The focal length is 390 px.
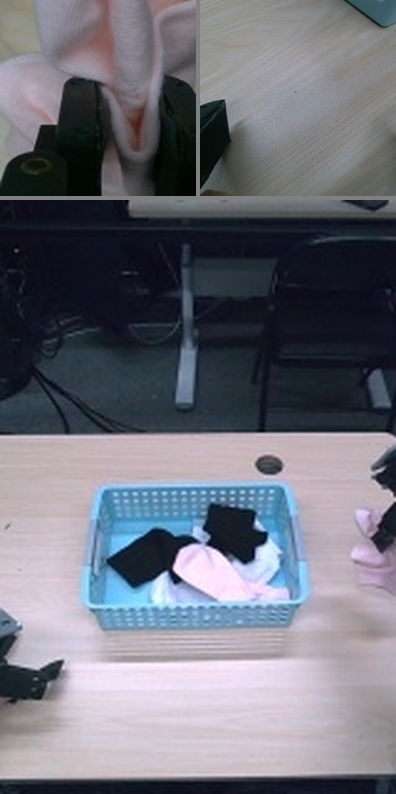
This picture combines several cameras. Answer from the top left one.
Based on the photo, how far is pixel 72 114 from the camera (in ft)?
0.28

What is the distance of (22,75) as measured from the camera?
0.15m

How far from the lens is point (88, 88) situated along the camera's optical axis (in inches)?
3.77

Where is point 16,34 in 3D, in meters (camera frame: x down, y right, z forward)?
(-0.037, -0.047, 0.223)

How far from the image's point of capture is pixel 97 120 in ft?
0.28

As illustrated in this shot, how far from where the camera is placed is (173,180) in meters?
0.08

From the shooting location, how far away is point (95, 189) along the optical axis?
3.07 inches

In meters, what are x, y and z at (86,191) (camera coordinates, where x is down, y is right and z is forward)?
(0.019, -0.002, 0.078)

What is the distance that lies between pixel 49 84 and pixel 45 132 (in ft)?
0.18

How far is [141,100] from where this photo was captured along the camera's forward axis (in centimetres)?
9.3

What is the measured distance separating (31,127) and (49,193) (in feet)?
0.29

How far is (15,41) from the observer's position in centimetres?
22.4

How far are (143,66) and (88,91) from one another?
1.5 cm

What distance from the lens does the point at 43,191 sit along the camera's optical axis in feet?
0.21

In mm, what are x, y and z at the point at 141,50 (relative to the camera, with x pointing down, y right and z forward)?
(-11, 10, 88)
